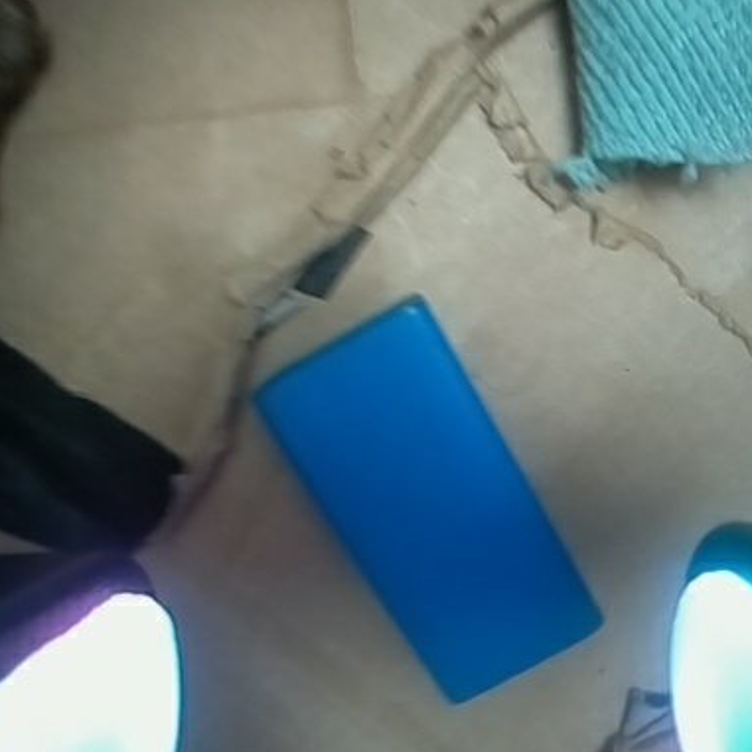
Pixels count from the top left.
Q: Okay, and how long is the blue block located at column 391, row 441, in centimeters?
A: 6.1
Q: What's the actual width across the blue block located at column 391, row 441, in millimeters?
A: 29
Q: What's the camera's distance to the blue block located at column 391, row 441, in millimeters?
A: 98
